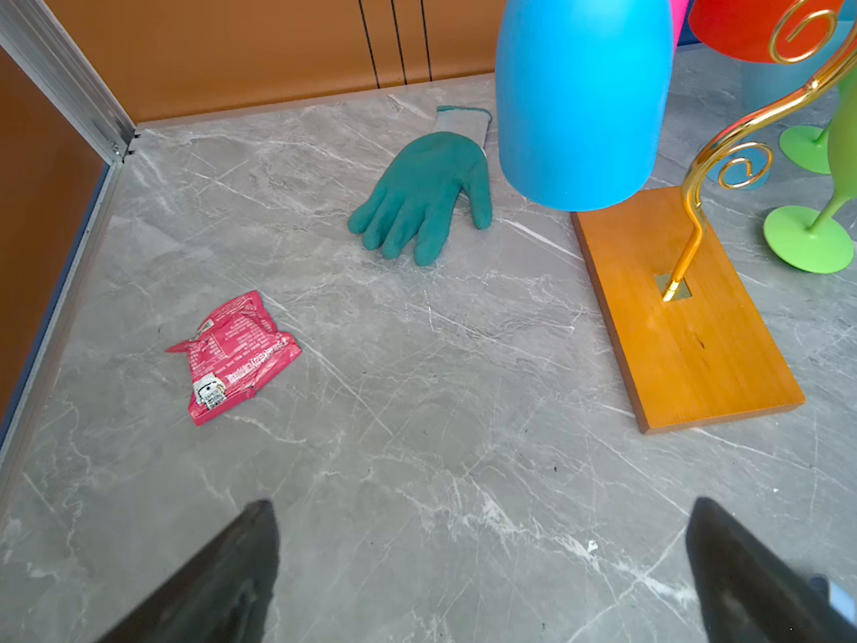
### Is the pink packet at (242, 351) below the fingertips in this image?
No.

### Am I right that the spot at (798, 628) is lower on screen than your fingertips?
Yes.

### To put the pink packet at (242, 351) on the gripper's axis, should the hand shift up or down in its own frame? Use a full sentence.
For pointing at the pink packet at (242, 351), the required vertical shift in gripper coordinates is down.

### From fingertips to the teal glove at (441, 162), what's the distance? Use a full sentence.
The teal glove at (441, 162) is located 15.9 in from the end effector's fingertips.

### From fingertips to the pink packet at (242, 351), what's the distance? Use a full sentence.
The pink packet at (242, 351) is located 12.9 in from the end effector's fingertips.

